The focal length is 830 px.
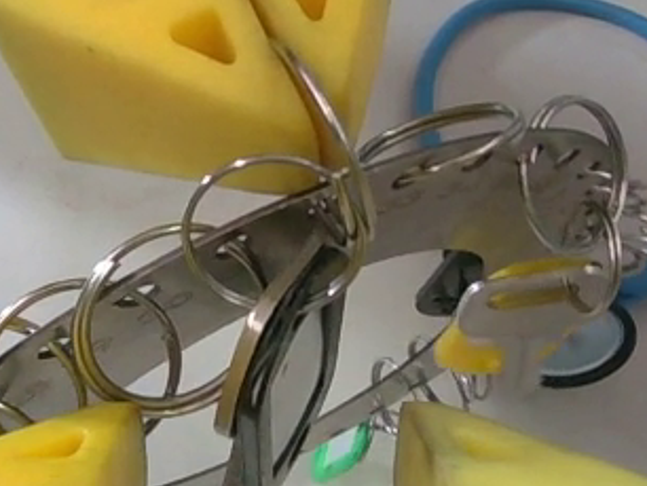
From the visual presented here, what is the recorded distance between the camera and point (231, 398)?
3.90 inches

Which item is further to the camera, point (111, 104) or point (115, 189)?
point (115, 189)

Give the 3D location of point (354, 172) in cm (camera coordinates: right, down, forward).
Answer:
(0.3, -0.7, 8.5)

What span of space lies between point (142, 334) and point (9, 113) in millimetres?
266

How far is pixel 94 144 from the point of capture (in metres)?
0.093

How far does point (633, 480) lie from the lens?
0.077 meters

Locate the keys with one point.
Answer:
[286,381]

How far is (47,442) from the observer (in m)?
0.082

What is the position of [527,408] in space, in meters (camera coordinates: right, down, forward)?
(0.069, 0.056, 0.299)

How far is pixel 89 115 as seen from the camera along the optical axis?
0.285 ft

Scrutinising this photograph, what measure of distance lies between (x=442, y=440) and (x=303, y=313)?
0.023 meters

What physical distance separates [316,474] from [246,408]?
19.0 centimetres

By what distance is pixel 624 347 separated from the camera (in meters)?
0.285

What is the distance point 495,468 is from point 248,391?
0.105 feet

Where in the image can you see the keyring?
[445,187]

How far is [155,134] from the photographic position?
0.086m

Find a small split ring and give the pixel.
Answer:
(333, 119)

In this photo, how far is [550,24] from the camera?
39.5 cm

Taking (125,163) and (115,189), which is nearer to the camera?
(125,163)
